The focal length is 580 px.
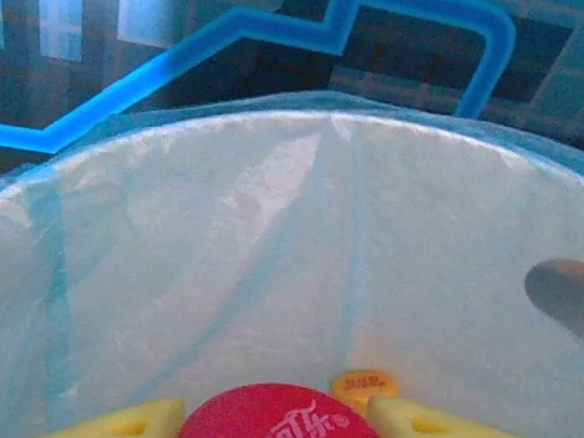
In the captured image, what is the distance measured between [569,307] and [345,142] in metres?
0.103

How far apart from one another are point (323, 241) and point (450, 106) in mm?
211

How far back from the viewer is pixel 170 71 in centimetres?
34.2

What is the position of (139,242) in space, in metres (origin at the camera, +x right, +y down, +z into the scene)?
(-0.044, 0.007, 0.163)

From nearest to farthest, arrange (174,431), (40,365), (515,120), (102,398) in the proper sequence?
(174,431) < (40,365) < (102,398) < (515,120)

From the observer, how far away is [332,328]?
230 millimetres

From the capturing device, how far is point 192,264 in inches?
7.10

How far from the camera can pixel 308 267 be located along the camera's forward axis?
0.208 meters

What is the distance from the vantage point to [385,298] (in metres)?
0.228

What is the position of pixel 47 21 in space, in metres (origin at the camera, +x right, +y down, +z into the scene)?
(-0.137, -0.111, 0.314)

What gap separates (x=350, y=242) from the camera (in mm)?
209

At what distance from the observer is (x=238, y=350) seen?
0.671ft

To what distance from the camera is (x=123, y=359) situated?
0.179 meters

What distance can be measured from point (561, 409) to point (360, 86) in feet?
0.709

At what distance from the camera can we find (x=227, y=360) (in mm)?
203

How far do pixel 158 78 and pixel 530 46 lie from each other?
0.226 m

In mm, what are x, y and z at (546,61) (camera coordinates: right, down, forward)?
(157, -97, 360)

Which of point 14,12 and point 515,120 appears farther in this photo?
point 515,120

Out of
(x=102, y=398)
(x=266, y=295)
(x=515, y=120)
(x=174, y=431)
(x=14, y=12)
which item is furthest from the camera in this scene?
(x=515, y=120)

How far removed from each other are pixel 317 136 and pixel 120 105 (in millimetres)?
211

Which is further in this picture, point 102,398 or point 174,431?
point 102,398

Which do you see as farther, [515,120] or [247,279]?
[515,120]

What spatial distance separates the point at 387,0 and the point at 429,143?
165 mm
